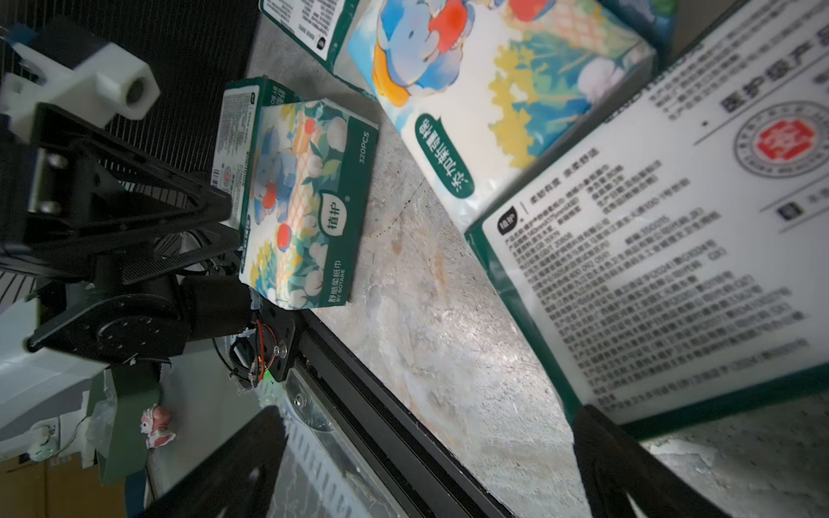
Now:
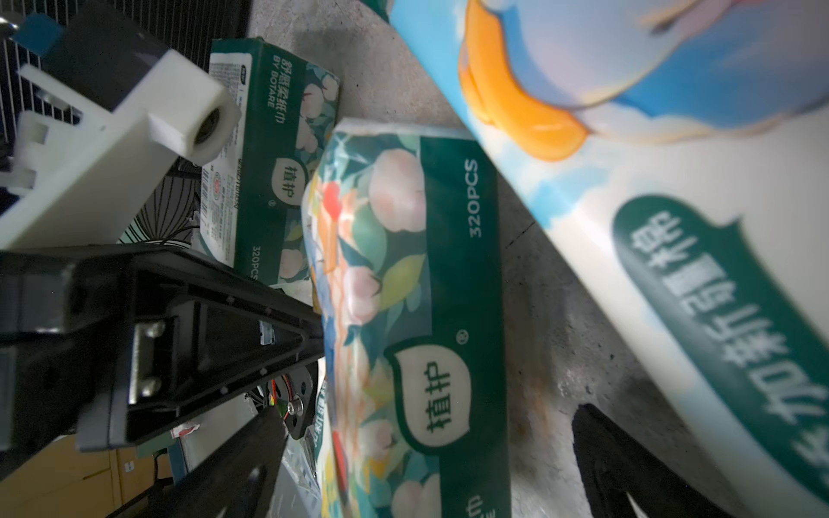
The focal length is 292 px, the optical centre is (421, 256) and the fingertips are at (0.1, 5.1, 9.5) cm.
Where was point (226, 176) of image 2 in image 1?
[235, 166]
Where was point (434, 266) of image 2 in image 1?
[343, 167]
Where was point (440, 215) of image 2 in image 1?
[350, 149]
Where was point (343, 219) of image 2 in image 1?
[314, 135]
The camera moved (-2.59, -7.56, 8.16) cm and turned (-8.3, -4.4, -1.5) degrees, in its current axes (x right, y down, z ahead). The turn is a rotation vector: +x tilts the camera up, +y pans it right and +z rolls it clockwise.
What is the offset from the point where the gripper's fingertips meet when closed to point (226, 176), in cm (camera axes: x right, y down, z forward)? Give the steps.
Match in image 1: (235, 166)
Lens distortion: small
Corrected for the turn = (235, 166) rotated by (8.3, 4.4, 1.5) degrees = (259, 118)
Parallax in y = 118 - 176 = -58 px
Pixels from centre = 118 - 256 = -138 px
Depth = (focal length * move down - pixels from centre * move ahead) / parallax = (292 * (-7.56) - (-138) * 8.16) / (-58) = (-2207.52 - (-1126.08)) / (-58) = -1081.44 / (-58) = 18.6 cm
Right of the camera ~ -12.6 cm
Down from the camera ~ -4.7 cm
Offset = (right, down, depth) - fingertips = (-12.6, -4.7, 18.6) - (0.1, 5.1, 9.5) = (-12.7, -9.8, 9.1) cm
If I closed now, would that point be between the fingertips? no
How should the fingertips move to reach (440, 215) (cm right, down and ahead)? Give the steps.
Match in image 1: (350, 149)
Lens distortion: small, but non-square pixels can throw off triangulation
Depth ~ 8.3 cm
Right of the camera = (x - centre x) * depth / focal length = (440 - 421) * 8.3 / 292 = 0.5 cm
Down from the camera = (y - centre y) * depth / focal length = (215 - 256) * 8.3 / 292 = -1.2 cm
Offset = (right, down, depth) - fingertips = (0.5, -1.2, 8.3) - (0.1, 5.1, 9.5) = (0.4, -6.3, -1.2) cm
If I closed now, would that point be between the fingertips? no
